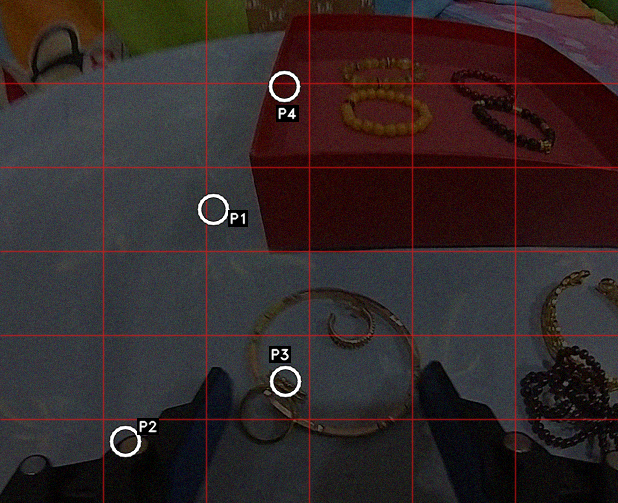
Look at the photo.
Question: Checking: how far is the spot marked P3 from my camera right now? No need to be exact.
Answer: It's roughly 122 mm from the lens.

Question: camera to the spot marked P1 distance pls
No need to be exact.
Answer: Looks like 185 mm.

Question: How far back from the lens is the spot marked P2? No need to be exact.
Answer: That's 71 mm.

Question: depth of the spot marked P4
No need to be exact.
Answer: Somewhere near 217 mm.

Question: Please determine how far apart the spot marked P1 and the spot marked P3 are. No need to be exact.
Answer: approx 100 mm

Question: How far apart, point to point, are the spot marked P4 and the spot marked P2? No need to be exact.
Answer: 209 mm or so.

